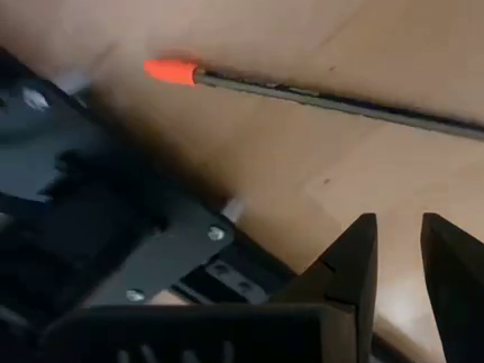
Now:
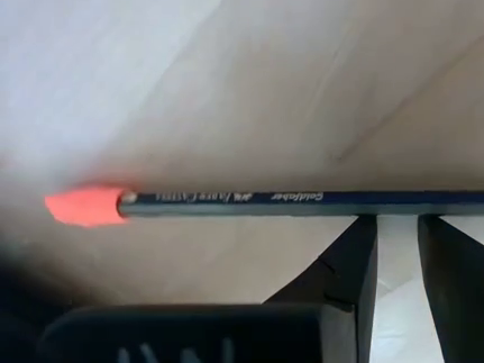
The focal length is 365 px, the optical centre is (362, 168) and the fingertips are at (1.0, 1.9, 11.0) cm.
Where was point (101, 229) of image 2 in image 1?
[177, 86]
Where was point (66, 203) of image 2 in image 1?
[160, 70]
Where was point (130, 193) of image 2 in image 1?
[201, 68]
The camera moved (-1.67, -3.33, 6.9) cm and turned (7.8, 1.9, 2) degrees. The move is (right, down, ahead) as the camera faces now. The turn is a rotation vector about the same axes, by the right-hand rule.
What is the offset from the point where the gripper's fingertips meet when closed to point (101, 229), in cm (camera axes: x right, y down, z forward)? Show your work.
Match in image 1: (177, 86)
Lens distortion: small
Corrected for the turn = (177, 86) rotated by (-7.8, -1.9, -2) degrees = (163, 143)
Shift in y = 143 - 229 = -86 px
Pixels from centre = 143 - 168 = -25 px
Depth = (focal length × move down - pixels from centre × move ahead) / shift = (365 × (-3.33) - (-25) × 6.9) / (-86) = (-1215.45 - (-172.5)) / (-86) = -1042.95 / (-86) = 12.1 cm
Right of the camera ≈ -8.8 cm
Down from the camera ≈ 2.0 cm
Offset = (right, down, depth) - fingertips = (-8.8, 2.0, 12.1) - (1.0, 1.9, 11.0) = (-9.8, 0.1, 1.1) cm
Would closing now pinch that exact spot? no
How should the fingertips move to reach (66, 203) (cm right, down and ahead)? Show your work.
Match in image 1: (160, 70)
Lens distortion: small
Corrected for the turn = (160, 70) rotated by (-7.8, -1.9, -2) degrees = (147, 128)
Shift in x = 147 - 66 = 81 px
Pixels from centre = 147 - 362 = -215 px
Depth = (focal length × move right - pixels from centre × move ahead) / shift = (365 × (-1.67) - (-215) × 6.9) / 81 = (-609.55 - (-1483.5)) / 81 = 873.95 / 81 = 10.8 cm
Right of the camera = (x - centre x) × depth / focal length = (66 - 362) × 10.8 / 365 = -8.8 cm
Down from the camera = (y - centre y) × depth / focal length = (203 - 168) × 10.8 / 365 = 1.0 cm
Offset = (right, down, depth) - fingertips = (-8.8, 1.0, 10.8) - (1.0, 1.9, 11.0) = (-9.8, -0.9, -0.2) cm
Would closing now pinch that exact spot? no
